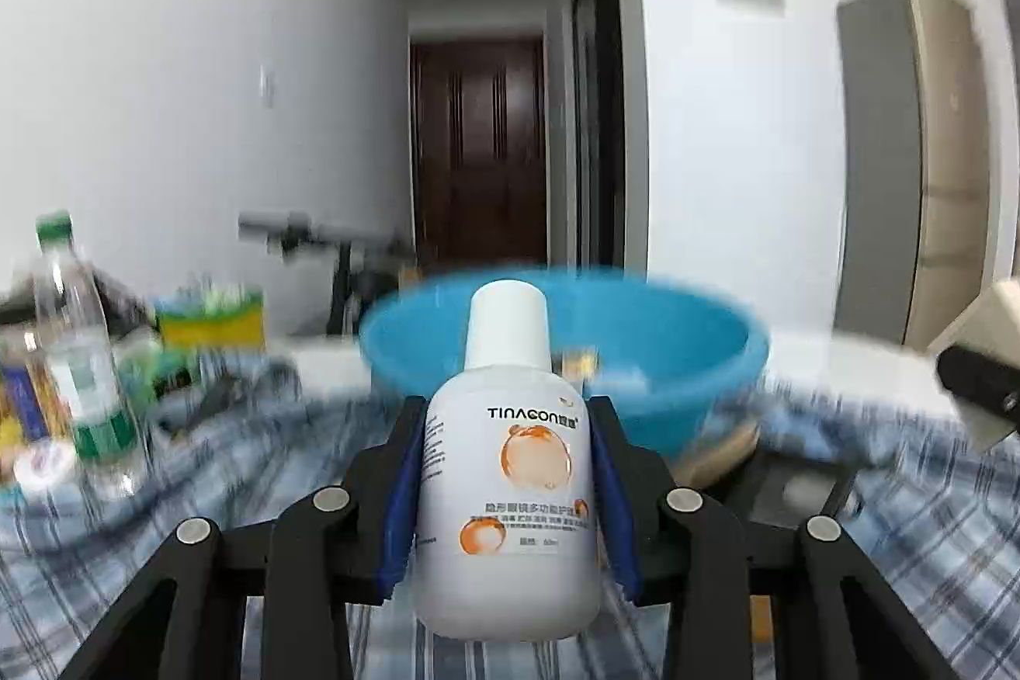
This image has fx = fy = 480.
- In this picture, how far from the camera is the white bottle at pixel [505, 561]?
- About 7.7 centimetres from the camera.
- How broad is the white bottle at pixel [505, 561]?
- About 3.6 centimetres.
